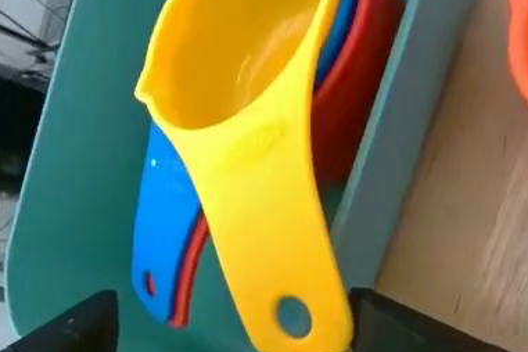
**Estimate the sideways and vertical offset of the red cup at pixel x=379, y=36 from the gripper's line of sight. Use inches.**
right 1.5; up 2.5

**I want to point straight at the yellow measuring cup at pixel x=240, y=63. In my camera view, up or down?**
up

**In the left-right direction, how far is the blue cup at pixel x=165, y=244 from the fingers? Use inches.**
left 0.9

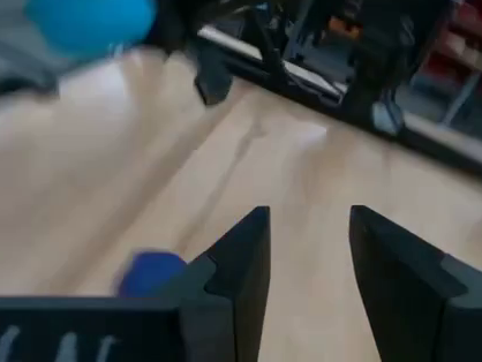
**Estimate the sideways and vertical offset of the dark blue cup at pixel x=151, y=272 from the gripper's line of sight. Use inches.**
left 3.6; down 4.1

